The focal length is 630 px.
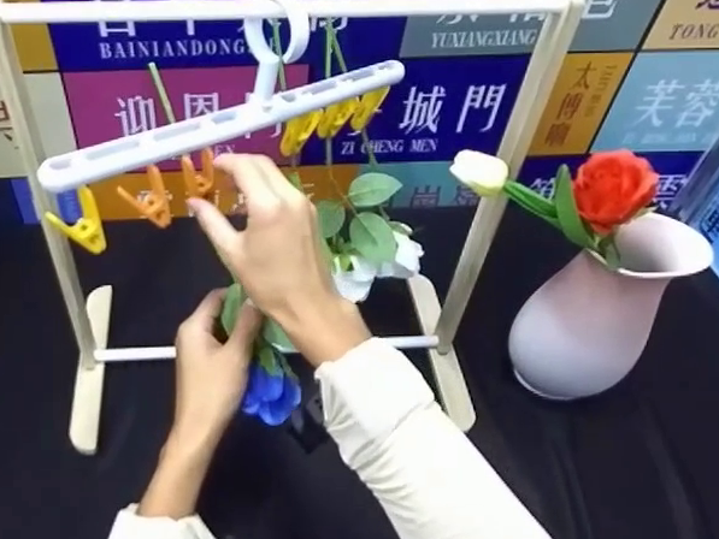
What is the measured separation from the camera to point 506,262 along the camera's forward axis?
29.13 inches

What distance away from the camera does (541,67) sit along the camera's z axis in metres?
0.53

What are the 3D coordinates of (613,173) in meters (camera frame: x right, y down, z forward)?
(0.216, -0.085, 0.596)

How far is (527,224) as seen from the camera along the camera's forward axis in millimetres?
705

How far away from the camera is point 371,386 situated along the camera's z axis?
1.378ft

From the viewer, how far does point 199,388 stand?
48.2cm

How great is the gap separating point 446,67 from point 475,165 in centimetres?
32.3

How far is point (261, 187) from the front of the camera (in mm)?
438

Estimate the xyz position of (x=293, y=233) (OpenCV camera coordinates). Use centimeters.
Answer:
(-4.6, -2.5, 44.0)

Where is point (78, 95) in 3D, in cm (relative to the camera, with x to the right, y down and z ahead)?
(-35.2, -22.0, 74.2)

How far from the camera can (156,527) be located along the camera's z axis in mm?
446

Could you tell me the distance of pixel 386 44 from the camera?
30.79 inches

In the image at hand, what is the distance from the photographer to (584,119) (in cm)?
94.6
